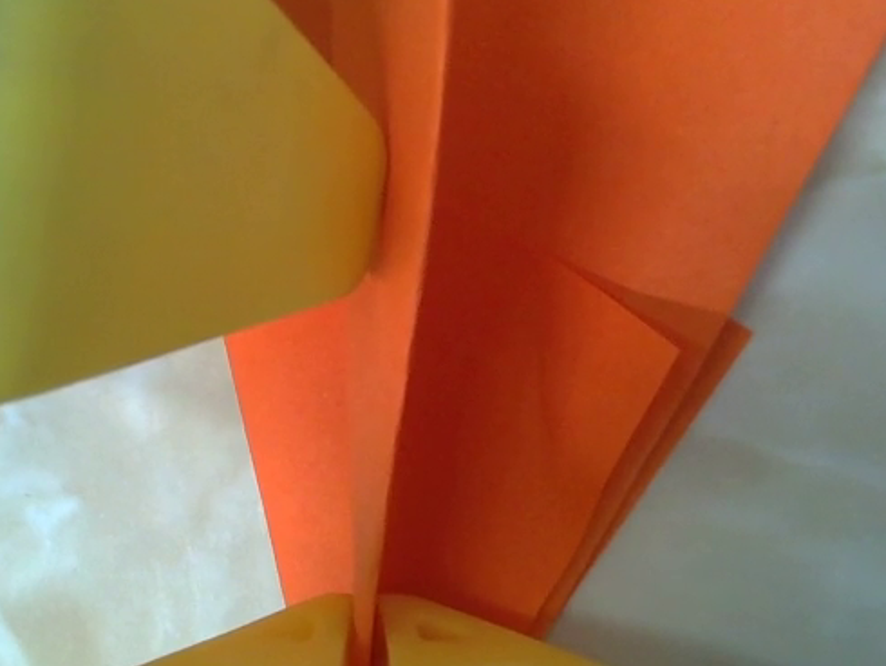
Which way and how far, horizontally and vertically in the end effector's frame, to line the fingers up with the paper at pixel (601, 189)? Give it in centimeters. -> right by 2.4 centimeters; up by 5.6 centimeters
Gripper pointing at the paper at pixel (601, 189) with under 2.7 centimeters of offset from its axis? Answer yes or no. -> no
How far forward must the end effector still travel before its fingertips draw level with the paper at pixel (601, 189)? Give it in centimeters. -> 0.6 centimeters
